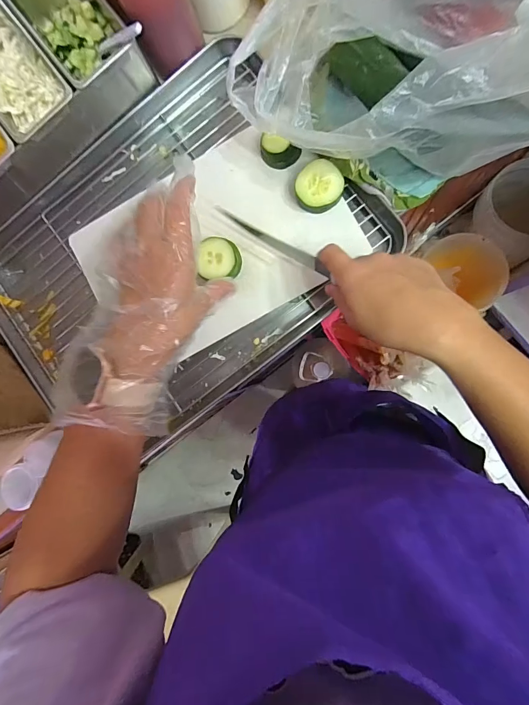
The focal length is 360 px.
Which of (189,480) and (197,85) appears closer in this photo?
(197,85)

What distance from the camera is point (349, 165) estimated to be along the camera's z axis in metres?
0.353

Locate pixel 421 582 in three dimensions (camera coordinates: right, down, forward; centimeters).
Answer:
(7.3, 10.7, 16.9)

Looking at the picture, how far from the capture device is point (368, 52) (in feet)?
1.088

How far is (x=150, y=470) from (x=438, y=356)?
126.3 centimetres

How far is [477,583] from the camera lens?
168mm

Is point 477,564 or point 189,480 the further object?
point 189,480

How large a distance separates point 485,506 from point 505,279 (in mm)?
656

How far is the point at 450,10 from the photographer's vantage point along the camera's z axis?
0.267 metres

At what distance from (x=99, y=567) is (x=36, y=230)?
1.183 ft

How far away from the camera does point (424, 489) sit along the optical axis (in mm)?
233

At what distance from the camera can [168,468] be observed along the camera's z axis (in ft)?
4.311

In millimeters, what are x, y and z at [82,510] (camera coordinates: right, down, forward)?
(-133, 115, 265)

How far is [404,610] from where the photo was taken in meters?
0.157

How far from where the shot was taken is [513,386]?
0.243m

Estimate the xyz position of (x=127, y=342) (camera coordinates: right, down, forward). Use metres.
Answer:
(-0.098, -0.007, 0.260)

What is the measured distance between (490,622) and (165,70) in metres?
0.518

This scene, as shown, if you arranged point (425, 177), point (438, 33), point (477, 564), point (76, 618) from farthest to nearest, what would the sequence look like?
point (425, 177), point (438, 33), point (76, 618), point (477, 564)

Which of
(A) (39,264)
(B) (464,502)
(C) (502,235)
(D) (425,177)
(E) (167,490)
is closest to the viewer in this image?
(B) (464,502)

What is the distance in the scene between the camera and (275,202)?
0.380 metres

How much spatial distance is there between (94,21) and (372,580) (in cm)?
52.8

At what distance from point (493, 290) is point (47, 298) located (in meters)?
0.789

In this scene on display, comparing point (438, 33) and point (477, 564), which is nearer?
point (477, 564)
